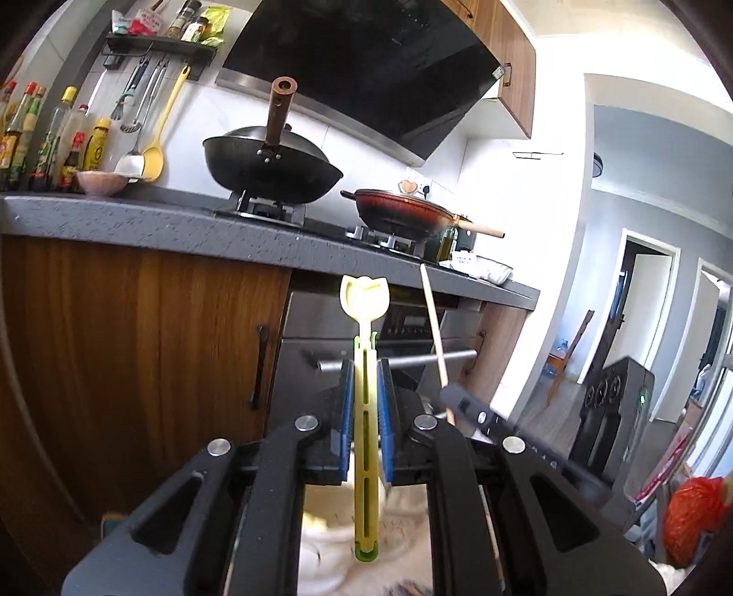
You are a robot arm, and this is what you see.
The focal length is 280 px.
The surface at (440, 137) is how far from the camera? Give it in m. 1.012
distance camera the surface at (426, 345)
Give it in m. 0.654
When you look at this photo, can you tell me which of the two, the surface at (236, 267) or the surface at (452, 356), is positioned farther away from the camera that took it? surface at (452, 356)
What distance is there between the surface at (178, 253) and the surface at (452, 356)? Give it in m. 0.607
